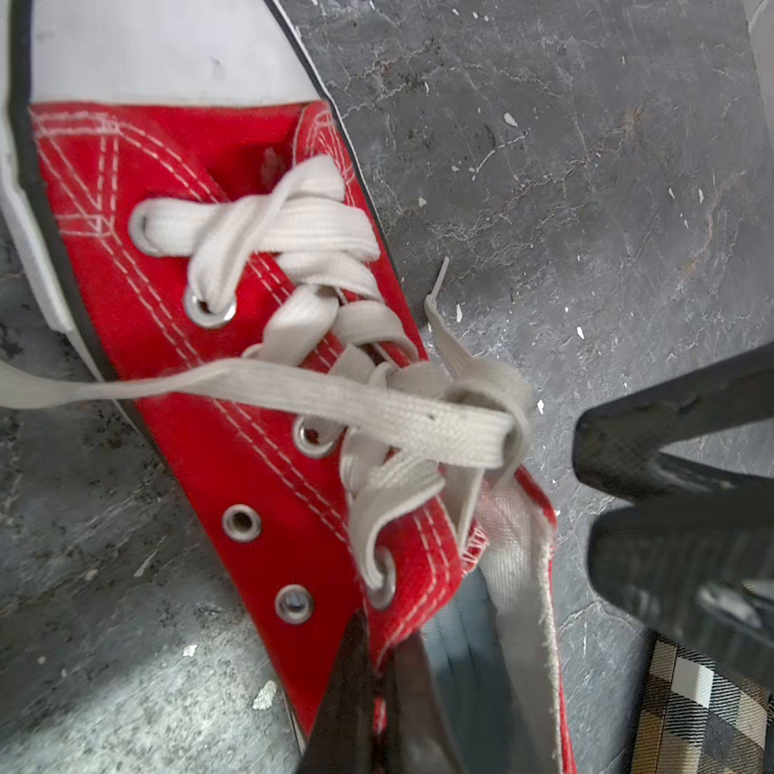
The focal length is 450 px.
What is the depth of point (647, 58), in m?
0.306
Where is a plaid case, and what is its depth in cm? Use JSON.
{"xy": [701, 734], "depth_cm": 21.0}
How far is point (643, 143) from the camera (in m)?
0.293
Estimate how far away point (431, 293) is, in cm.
18.2
